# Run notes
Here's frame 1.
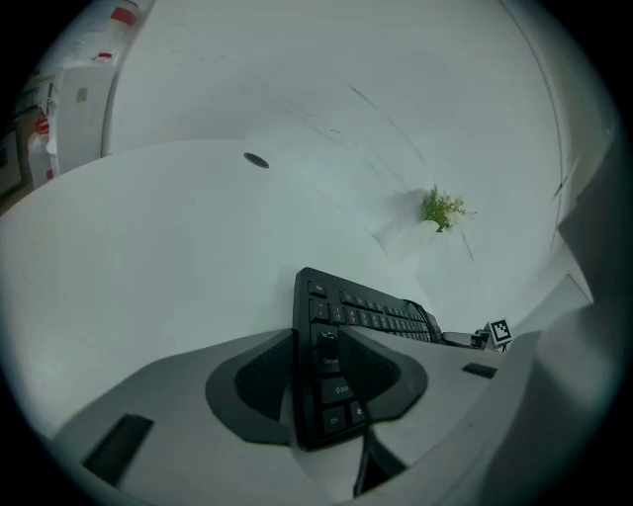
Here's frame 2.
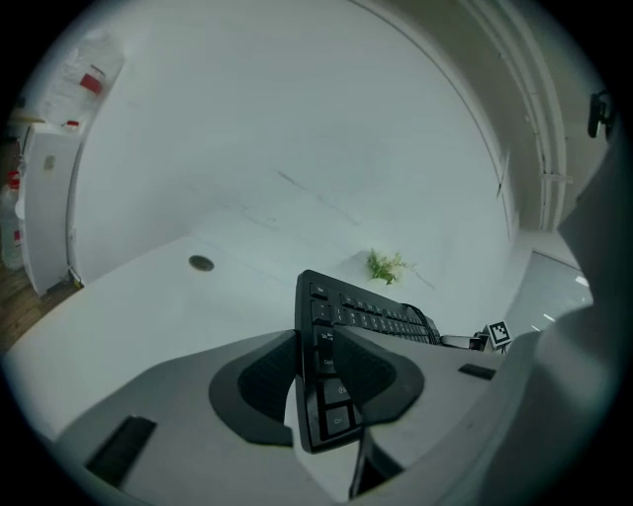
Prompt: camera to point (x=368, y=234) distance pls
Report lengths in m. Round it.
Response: roughly 0.54 m

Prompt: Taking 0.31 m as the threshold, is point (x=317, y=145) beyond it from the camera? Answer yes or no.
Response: yes

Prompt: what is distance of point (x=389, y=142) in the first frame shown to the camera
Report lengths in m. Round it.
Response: roughly 0.36 m

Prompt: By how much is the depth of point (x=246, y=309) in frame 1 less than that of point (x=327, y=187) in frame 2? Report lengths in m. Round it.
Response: 0.35 m

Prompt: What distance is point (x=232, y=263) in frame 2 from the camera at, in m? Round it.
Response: roughly 0.43 m

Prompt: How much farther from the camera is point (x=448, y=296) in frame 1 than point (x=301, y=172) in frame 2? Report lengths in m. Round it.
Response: 0.38 m

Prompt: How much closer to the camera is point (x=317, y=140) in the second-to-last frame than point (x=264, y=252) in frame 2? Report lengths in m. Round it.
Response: 0.10 m

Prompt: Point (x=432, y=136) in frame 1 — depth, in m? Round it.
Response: roughly 0.33 m

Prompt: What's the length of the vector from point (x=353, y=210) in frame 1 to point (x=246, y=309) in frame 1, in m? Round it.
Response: roughly 0.46 m

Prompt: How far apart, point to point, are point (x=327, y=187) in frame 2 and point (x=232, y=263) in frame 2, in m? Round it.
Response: roughly 0.39 m

